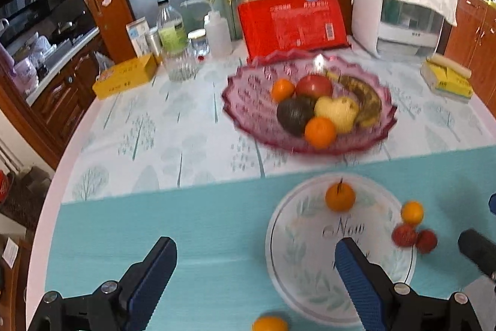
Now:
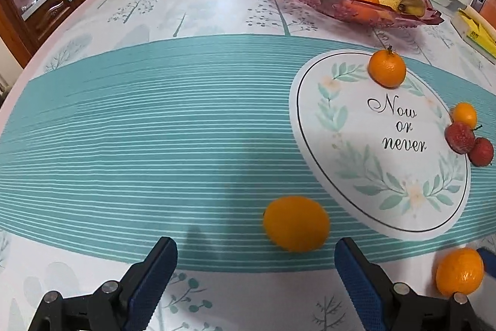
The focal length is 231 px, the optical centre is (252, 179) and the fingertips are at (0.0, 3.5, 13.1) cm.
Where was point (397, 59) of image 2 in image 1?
[346, 189]
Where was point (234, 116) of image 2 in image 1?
[229, 263]
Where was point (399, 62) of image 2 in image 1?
[348, 191]
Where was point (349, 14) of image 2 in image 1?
[308, 152]
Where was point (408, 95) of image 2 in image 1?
[360, 211]
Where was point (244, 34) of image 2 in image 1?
[229, 183]
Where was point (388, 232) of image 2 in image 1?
[333, 324]
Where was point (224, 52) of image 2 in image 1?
[216, 202]
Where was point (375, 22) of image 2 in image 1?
[333, 149]
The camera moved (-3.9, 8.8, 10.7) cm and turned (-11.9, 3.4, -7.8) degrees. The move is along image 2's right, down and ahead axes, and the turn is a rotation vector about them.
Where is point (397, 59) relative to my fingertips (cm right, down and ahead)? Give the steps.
Match in image 1: (346, 189)
Lens distortion: too large to triangulate
Estimated depth: about 16.7 cm
Right of the camera: about 13.9 cm
Down from the camera: about -11.4 cm
Offset = (right, down, depth) - fingertips = (13.9, -11.4, 16.7) - (0.0, 3.5, 13.1) = (13.9, -14.9, 3.6) cm
Between the fingers? no
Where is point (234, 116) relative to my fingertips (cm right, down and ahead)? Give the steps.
Match in image 1: (229, 263)
Lens distortion: too large to triangulate
Estimated depth: about 17.3 cm
Right of the camera = (x - centre x) * depth / focal length = (234 - 252) * 17.3 / 231 = -1.3 cm
Down from the camera = (y - centre y) * depth / focal length = (116 - 179) * 17.3 / 231 = -4.7 cm
Offset = (right, down, depth) - fingertips = (-1.3, -4.7, 17.3) - (0.0, 3.5, 13.1) = (-1.3, -8.2, 4.2) cm
Between the fingers? no
